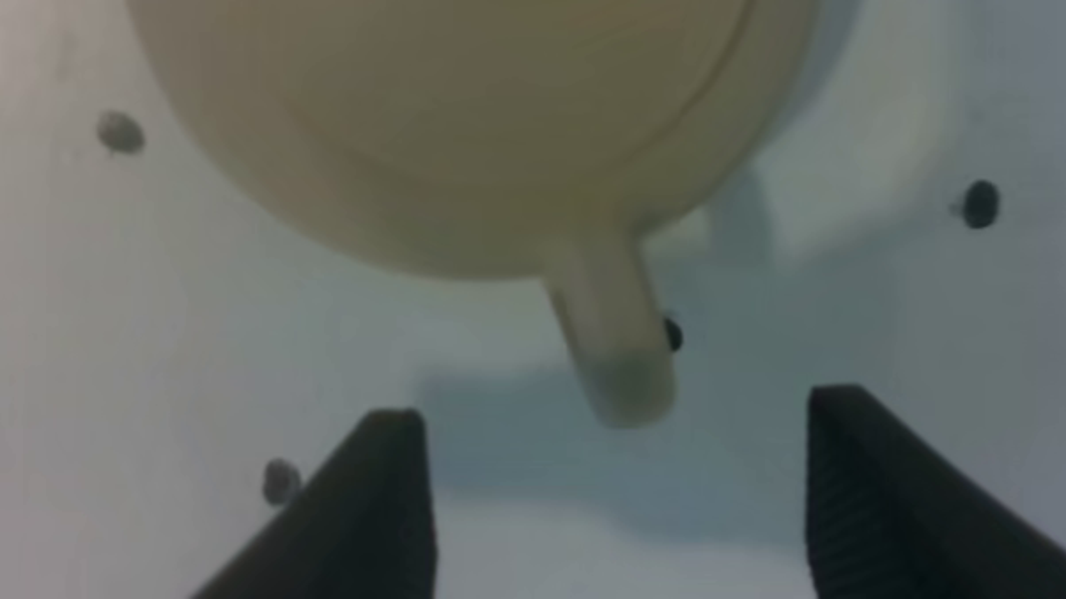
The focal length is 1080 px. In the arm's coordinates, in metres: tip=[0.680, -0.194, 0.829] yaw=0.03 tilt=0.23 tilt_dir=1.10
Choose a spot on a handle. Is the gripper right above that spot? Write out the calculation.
Handle: at (611, 342)
Going straight down, the gripper lands at: (575, 398)
Gap right in the image ≈ 0.004 m
Gap up in the image ≈ 0.008 m
Image right, in the arm's axes = (cos(yaw), sin(yaw)) = (cos(0.03), sin(0.03)) = (1.000, 0.030)
Image up, in the arm's axes = (-sin(yaw), cos(yaw)) = (-0.030, 1.000)
Move = gap right × image right + gap up × image up = 0.004 × (1.000, 0.030) + 0.008 × (-0.030, 1.000) = (0.004, 0.008) m
Target = tip + move = (0.680, -0.194) + (0.004, 0.008) = (0.684, -0.186) m
Length of the move = √(0.004² + 0.008²) = 0.009 m
Lined up (within 0.02 m)? 0.009 < 0.02, so yes
